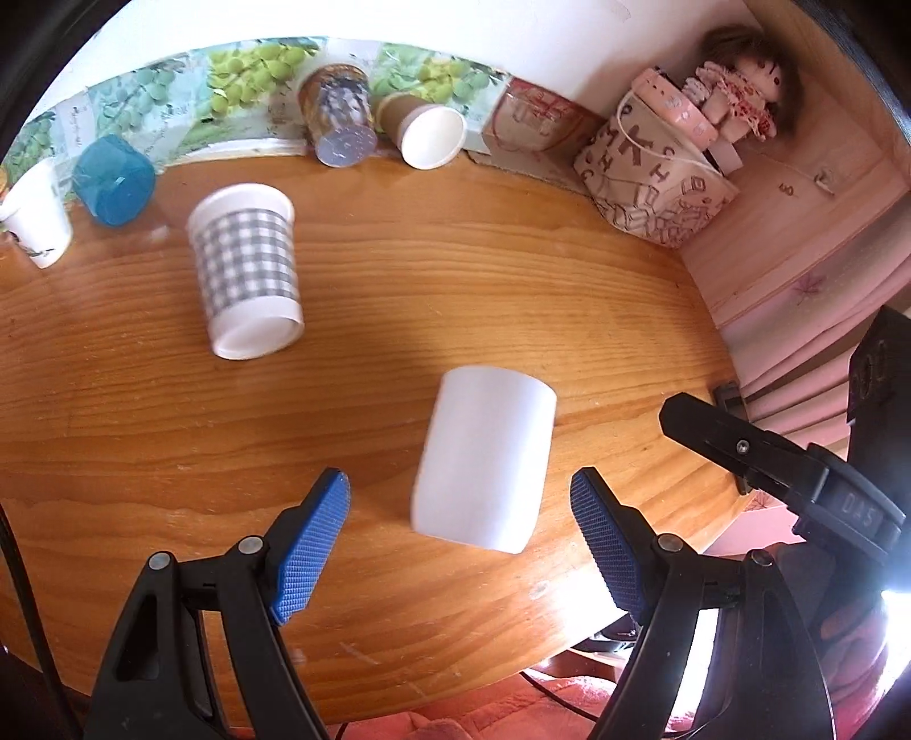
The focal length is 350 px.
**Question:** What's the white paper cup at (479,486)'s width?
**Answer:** 6.5 centimetres.

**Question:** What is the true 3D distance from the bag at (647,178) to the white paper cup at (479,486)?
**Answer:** 42.0 centimetres.

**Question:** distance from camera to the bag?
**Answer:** 33.7 centimetres.

